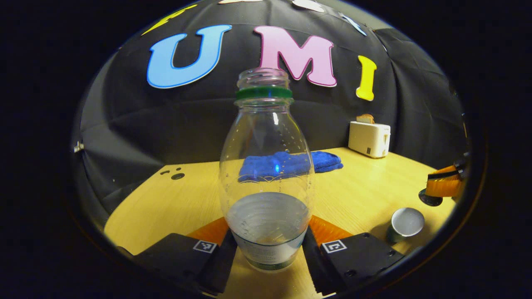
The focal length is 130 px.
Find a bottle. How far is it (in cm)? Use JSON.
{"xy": [267, 166], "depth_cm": 7.2}
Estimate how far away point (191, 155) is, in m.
0.46
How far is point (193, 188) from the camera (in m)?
0.32
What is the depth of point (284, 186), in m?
0.07
